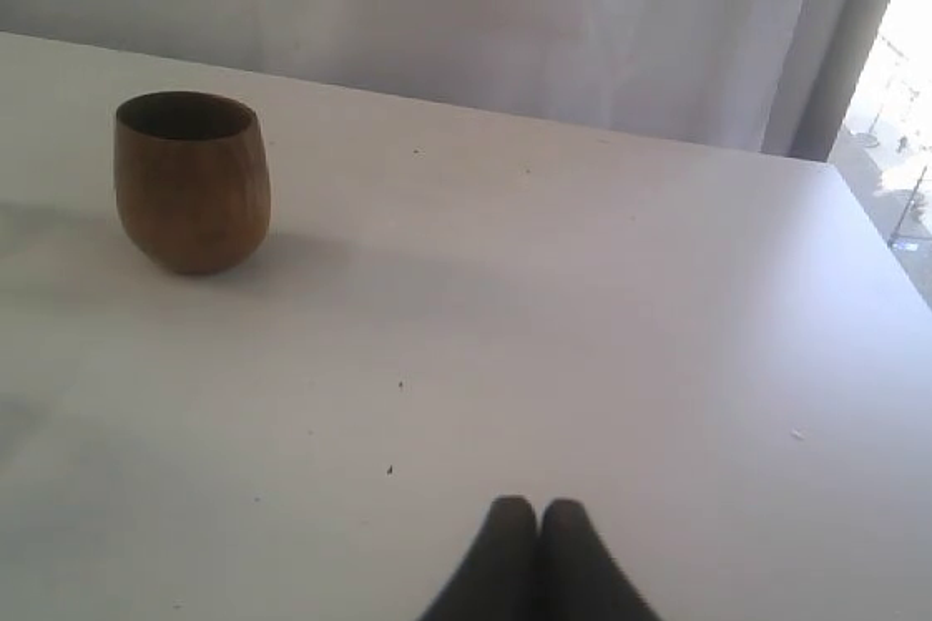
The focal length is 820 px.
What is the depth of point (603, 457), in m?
0.371
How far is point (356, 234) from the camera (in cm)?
50.2
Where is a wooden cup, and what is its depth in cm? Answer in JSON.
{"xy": [190, 153], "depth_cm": 39.1}
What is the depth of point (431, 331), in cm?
43.1
